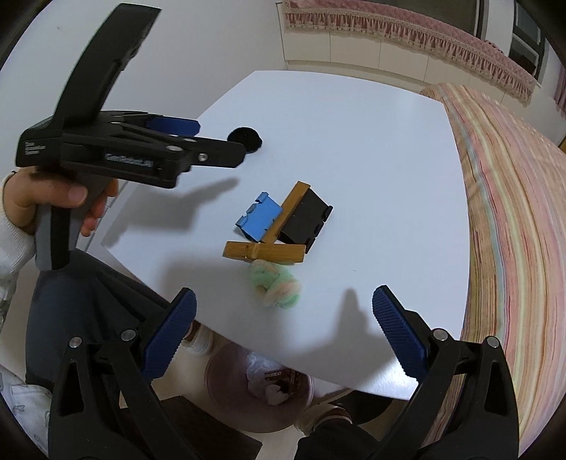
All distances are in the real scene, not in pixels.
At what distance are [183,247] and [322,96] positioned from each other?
10.01 inches

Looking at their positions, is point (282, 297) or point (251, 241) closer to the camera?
point (282, 297)

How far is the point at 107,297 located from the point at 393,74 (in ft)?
5.876

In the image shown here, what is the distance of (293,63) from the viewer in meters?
1.288

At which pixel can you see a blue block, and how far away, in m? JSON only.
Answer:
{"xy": [260, 217], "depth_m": 0.154}

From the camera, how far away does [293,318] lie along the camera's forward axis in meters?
0.131

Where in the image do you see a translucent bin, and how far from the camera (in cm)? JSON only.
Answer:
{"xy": [260, 389], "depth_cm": 46.4}

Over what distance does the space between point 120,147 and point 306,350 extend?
155mm

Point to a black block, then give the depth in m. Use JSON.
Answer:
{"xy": [306, 219], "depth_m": 0.152}

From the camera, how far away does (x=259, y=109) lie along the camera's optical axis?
25.3 centimetres

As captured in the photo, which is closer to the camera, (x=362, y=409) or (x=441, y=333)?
(x=441, y=333)

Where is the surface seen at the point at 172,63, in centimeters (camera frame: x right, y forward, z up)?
(-37.2, 50.4, 56.4)

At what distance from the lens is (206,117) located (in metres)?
0.264

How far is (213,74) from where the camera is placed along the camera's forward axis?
71.5cm

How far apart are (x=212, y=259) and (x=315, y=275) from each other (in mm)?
76

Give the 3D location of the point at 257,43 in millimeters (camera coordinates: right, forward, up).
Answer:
(-141, 890, 1050)

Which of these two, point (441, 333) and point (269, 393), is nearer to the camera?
point (441, 333)

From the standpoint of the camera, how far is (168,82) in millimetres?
534

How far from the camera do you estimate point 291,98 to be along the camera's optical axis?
257mm

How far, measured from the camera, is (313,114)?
0.233m
